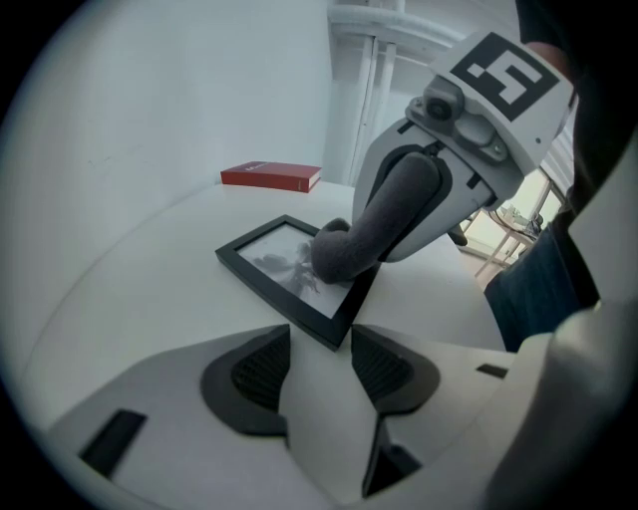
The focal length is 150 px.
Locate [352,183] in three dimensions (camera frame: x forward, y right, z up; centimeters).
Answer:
(144.3, 32.9, 71.7)

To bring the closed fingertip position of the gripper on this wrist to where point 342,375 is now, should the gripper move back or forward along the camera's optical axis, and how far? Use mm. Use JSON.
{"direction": "back", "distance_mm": 22}

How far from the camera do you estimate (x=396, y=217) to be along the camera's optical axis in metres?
0.10

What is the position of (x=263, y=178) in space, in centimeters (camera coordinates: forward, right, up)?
(33.4, -13.9, 18.4)

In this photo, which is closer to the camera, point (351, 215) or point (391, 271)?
point (391, 271)

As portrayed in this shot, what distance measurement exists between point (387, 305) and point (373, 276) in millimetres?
32

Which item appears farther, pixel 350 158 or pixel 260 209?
pixel 350 158

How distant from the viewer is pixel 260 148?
0.49m

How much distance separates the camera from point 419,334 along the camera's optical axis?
0.370 feet

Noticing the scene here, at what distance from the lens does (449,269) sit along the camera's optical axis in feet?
0.61

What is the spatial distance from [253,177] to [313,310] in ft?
1.19

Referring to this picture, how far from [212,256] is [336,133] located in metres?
1.73

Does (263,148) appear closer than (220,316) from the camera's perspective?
No

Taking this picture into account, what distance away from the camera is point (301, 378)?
0.08 m

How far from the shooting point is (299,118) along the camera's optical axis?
0.68 meters

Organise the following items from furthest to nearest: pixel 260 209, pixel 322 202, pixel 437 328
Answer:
1. pixel 322 202
2. pixel 260 209
3. pixel 437 328

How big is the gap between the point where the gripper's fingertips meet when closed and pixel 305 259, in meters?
0.07

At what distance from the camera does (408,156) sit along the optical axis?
93 mm

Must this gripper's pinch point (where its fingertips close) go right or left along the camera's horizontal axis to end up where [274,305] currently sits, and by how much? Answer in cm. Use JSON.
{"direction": "left", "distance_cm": 4.6}

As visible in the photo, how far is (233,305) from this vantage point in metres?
0.12

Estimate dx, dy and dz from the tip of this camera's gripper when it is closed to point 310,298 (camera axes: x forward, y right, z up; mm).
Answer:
(18, -17, 14)

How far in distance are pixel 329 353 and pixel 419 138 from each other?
0.18 meters

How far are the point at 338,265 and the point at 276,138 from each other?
718 millimetres

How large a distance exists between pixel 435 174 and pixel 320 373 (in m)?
0.16

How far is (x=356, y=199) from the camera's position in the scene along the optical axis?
0.14 m

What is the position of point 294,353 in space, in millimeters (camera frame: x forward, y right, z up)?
(96, -19, -73)

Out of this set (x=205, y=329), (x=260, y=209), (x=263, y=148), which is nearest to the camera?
(x=205, y=329)
